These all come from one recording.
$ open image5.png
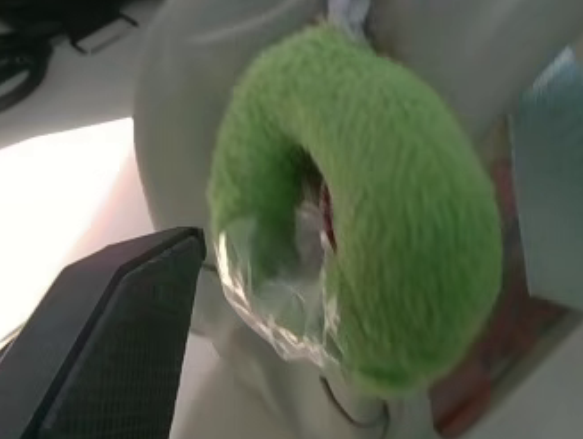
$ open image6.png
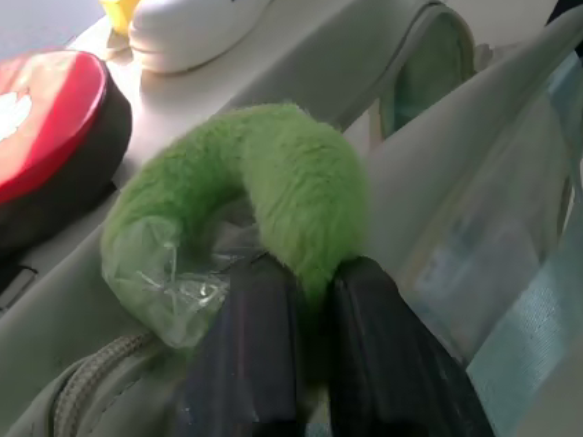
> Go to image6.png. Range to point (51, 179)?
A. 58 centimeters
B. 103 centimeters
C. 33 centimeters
C
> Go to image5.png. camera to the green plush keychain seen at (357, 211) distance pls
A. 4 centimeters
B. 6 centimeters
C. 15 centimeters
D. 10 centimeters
D
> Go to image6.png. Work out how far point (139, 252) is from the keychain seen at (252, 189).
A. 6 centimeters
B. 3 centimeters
B
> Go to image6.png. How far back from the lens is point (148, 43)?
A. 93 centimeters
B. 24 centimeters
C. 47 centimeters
C
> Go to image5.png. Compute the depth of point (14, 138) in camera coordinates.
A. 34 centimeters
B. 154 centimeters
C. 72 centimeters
A
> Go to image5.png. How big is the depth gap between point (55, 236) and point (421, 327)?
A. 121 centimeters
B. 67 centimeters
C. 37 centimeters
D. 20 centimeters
D
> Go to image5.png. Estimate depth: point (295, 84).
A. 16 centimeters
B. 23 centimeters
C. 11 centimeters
C
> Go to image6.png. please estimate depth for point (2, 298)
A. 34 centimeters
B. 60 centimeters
A
